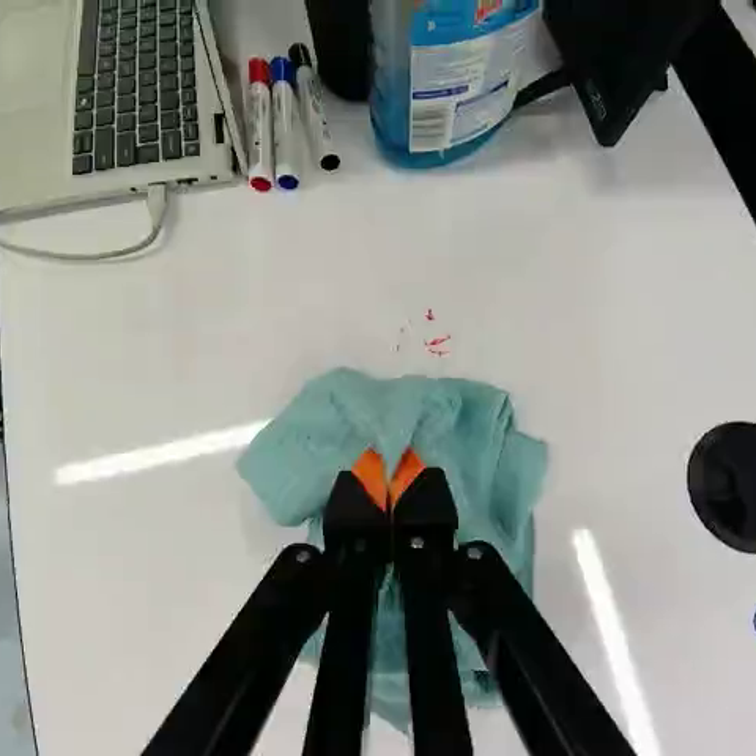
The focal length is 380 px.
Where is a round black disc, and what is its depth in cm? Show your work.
Pixel: (748, 490)
Edge pixels: (748, 422), (748, 553)
Size in pixels = 553 - 422 = 131 px
Actual size ≈ 9.0 cm
Depth = focal length * actual size / size in pixels = 380 * 9.0 / 131 = 26.1 cm
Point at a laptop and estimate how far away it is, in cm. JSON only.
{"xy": [30, 136], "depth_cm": 30.3}
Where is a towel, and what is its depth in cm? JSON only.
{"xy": [306, 449], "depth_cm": 19.5}
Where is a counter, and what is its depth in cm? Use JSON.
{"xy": [188, 345], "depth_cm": 28.0}
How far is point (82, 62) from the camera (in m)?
0.316
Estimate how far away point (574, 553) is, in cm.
25.0
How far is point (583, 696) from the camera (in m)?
0.084
